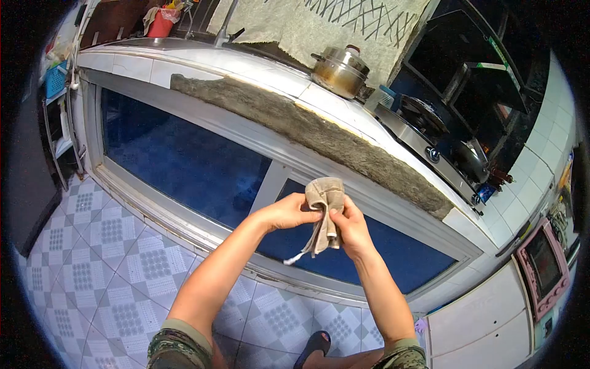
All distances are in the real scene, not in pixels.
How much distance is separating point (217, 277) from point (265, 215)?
13.0 cm

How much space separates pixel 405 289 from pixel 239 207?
3.114 feet

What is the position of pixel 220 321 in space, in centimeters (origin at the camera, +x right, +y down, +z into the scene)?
(-31.1, 52.7, 57.9)

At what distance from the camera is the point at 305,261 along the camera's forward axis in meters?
0.733

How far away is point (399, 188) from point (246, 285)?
2.396 feet

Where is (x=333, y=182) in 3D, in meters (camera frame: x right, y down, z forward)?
(0.069, -0.015, 0.364)

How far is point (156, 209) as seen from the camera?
667mm

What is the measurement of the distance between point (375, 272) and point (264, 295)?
2.073 ft

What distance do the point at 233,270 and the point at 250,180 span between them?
1.205 feet

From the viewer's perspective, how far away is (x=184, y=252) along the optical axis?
0.713 m

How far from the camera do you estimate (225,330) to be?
557mm

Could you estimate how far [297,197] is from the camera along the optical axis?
35.7 cm

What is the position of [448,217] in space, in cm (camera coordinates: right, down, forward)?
(48.2, 8.9, 46.0)

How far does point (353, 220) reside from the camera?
0.337 metres

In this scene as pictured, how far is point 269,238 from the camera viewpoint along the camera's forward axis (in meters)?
0.688

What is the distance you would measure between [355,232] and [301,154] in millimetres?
205

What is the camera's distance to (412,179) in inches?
15.56

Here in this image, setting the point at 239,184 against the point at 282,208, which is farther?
the point at 239,184

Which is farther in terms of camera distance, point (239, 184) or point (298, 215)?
point (239, 184)

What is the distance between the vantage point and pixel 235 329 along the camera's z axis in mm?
581
